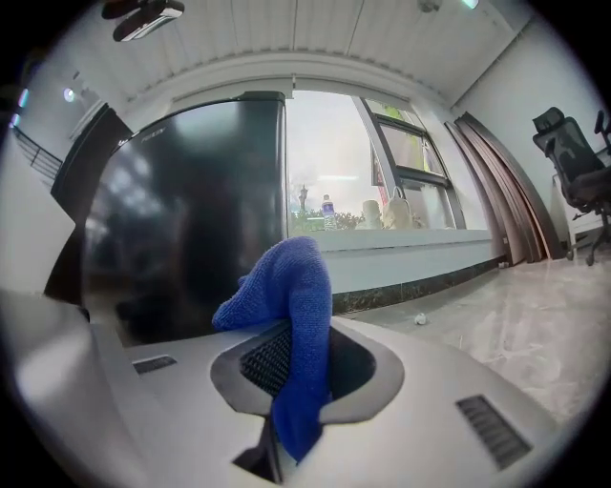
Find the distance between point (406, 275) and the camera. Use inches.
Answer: Approx. 26.5 in
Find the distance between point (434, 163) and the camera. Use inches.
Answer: Approx. 54.7 in
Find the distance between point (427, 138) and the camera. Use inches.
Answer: Approx. 54.5 in
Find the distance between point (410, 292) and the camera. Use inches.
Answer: Approx. 26.3 in
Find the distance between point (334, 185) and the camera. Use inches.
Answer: Approx. 44.9 in
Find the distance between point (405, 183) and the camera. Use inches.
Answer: Approx. 53.6 in
